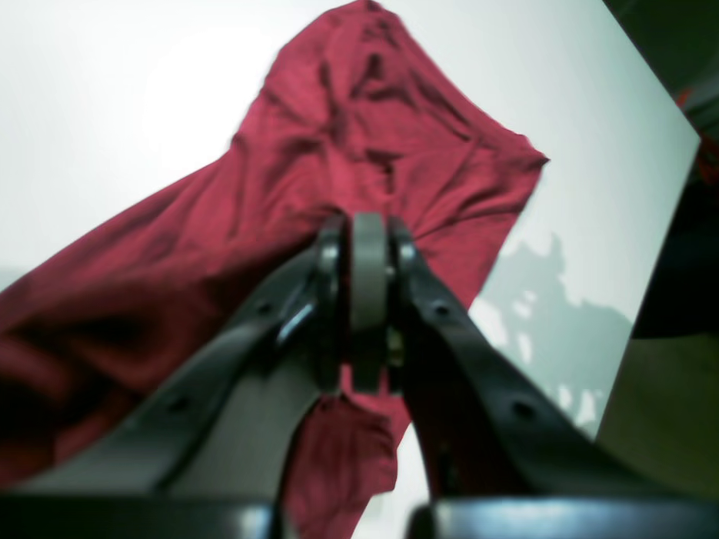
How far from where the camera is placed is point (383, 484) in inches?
8.04

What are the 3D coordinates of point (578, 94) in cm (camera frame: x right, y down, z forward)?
(24.0, -19.3, 45.8)

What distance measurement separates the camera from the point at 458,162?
0.32m

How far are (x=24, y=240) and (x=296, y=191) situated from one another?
0.424 ft

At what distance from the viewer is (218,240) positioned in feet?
0.70

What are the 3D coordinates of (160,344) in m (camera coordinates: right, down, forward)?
(-0.086, 0.032, 0.180)

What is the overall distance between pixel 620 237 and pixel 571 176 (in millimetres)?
81

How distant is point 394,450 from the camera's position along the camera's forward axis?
0.21 meters

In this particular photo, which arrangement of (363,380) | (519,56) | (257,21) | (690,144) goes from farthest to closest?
(690,144) > (519,56) > (257,21) > (363,380)

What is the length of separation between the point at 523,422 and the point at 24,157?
0.748 ft

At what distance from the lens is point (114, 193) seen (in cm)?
20.1

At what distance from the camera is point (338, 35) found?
11.65 inches

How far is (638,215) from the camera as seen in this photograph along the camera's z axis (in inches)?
17.48

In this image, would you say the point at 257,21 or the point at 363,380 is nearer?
the point at 363,380

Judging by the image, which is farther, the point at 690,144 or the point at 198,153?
the point at 690,144

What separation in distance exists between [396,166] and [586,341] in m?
0.21

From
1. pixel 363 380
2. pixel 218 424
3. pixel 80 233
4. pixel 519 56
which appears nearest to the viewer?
pixel 218 424

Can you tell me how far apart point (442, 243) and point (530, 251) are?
9.3 cm

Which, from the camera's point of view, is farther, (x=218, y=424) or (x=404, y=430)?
(x=404, y=430)

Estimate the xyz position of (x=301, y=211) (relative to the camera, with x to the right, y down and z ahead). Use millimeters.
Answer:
(-33, -33, 238)

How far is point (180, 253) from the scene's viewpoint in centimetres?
20.3

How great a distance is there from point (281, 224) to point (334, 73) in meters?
0.12

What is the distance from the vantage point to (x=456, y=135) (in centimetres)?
33.8
